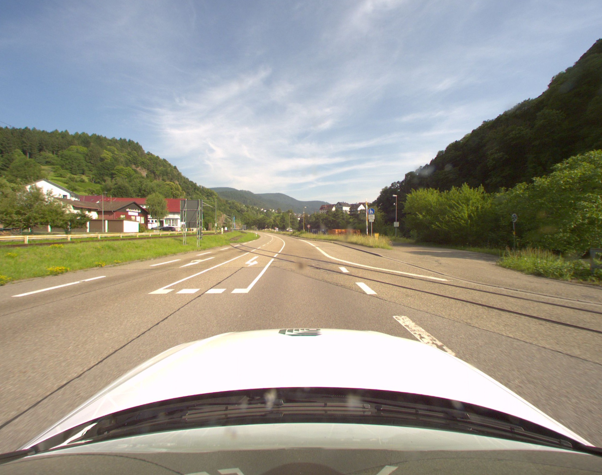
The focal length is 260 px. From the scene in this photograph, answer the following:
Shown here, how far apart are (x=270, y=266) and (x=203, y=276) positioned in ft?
10.4

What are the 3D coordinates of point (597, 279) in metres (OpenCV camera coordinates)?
(8.43, 1.16, 7.50)

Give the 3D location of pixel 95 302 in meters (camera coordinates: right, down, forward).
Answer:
(-4.39, 1.36, 5.40)

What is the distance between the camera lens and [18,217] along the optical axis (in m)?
26.8

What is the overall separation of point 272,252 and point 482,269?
12921 mm

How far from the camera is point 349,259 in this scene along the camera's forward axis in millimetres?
13493

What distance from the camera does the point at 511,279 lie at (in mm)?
7586

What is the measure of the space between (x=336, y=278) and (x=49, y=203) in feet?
131

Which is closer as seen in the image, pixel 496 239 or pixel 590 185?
pixel 590 185

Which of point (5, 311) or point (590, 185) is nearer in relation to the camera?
point (5, 311)

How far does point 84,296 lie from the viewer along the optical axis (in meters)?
5.95

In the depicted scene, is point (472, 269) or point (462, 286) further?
point (472, 269)

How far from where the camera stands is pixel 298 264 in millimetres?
11655

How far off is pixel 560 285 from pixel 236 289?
27.6ft

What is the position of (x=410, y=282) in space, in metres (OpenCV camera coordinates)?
(3.15, 1.28, 7.48)

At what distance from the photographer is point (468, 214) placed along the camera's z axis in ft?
81.3

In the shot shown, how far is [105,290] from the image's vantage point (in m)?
6.42

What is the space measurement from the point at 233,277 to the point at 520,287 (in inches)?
313

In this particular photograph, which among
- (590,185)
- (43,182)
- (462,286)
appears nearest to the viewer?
(462,286)

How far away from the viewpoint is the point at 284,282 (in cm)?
744

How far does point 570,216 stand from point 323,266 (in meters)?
13.1

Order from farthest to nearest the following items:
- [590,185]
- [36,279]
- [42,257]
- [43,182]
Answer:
[43,182] > [590,185] > [42,257] > [36,279]

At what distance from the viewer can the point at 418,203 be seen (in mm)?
30310
